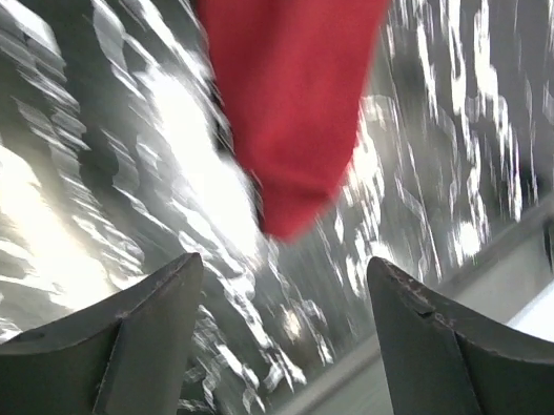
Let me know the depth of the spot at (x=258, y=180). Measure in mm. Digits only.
324
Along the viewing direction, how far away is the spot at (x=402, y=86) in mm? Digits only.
373
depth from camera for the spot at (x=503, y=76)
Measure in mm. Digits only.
427
